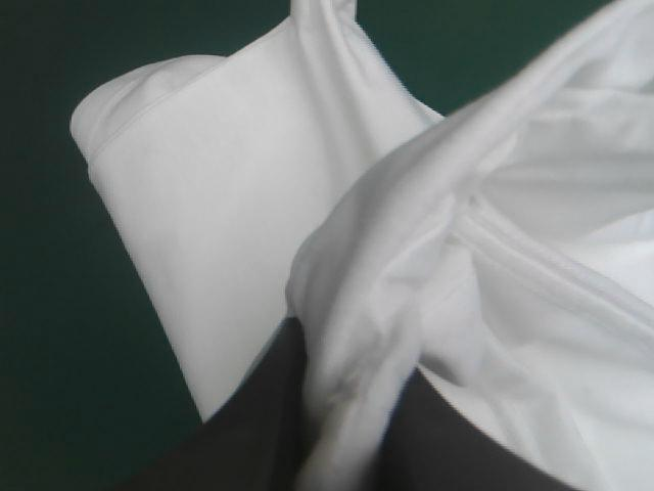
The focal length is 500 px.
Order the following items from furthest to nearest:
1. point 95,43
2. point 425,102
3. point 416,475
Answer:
point 95,43
point 425,102
point 416,475

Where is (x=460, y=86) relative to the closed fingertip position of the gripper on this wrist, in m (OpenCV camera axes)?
(0.064, -0.098, 0.123)

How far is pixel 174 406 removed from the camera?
0.248 metres

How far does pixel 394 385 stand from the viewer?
0.087m

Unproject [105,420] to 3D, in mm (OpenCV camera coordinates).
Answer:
(-110, 100, 256)

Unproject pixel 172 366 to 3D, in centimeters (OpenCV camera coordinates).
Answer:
(-7.6, 7.2, 25.2)

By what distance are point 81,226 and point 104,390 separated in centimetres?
8.9

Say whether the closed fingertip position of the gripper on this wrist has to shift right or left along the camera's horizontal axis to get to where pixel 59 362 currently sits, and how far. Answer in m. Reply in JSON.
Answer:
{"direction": "left", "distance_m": 0.141}

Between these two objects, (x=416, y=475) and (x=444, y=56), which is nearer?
(x=416, y=475)

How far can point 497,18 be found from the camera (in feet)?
0.815

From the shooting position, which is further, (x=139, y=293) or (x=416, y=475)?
(x=139, y=293)

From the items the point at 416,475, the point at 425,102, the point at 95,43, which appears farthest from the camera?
the point at 95,43

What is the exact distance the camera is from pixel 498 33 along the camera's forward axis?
0.247 metres

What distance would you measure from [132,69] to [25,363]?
0.566ft

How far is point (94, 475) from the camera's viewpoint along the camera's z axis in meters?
0.251

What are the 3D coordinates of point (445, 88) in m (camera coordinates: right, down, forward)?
(0.058, -0.065, 0.247)

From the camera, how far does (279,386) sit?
87 millimetres

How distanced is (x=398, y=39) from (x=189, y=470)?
23.7 cm

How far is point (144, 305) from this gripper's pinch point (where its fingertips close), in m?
0.170

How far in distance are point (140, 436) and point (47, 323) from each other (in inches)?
3.20

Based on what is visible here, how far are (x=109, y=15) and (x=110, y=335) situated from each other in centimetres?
18.7

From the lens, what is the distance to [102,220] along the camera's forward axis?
0.913 feet

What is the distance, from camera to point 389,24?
262mm

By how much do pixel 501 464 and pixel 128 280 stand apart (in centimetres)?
24.0

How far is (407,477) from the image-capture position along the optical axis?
2.43 inches

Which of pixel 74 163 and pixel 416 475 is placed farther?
pixel 74 163

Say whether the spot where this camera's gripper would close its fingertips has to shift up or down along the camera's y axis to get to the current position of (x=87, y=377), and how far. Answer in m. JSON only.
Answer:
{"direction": "down", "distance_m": 0.048}
